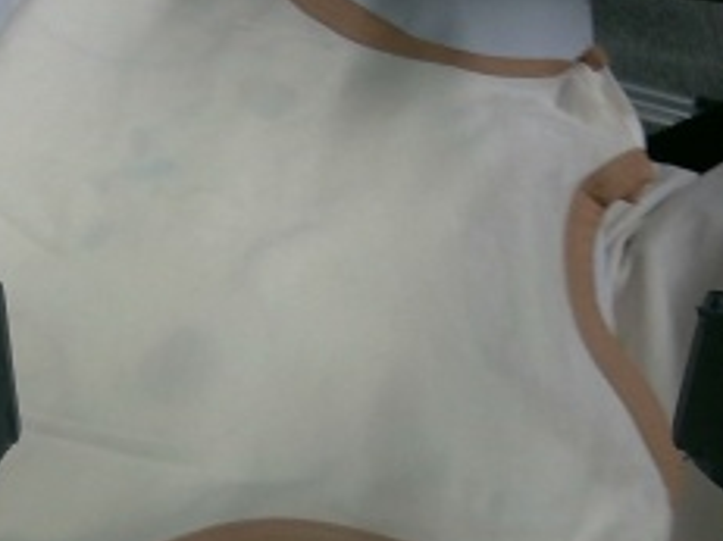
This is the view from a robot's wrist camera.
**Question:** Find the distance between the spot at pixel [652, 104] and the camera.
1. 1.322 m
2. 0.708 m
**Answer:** 1.

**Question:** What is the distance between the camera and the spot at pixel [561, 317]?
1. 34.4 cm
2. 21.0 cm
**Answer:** 2.

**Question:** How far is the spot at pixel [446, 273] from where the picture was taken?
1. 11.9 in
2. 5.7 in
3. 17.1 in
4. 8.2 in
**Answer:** 4.

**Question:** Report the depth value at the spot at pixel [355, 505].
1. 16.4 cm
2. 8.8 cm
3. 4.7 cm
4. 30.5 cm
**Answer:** 1.

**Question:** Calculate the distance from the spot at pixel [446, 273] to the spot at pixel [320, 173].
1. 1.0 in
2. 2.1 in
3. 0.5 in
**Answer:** 2.

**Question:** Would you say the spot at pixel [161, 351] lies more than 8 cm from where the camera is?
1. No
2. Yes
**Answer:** 2.

